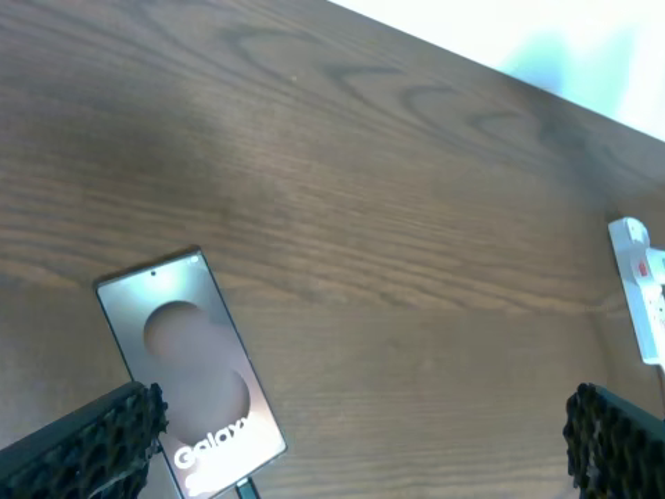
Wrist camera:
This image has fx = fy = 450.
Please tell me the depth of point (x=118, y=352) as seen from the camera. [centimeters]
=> That's 31.4 centimeters.
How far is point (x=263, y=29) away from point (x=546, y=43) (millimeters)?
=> The distance is about 383 millimeters.
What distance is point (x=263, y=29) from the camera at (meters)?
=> 0.459 meters, roughly.
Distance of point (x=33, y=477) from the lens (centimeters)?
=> Depth: 6.8 centimeters.
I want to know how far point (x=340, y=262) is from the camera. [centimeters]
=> 41.4 centimeters or so.
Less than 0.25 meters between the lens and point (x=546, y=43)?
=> no
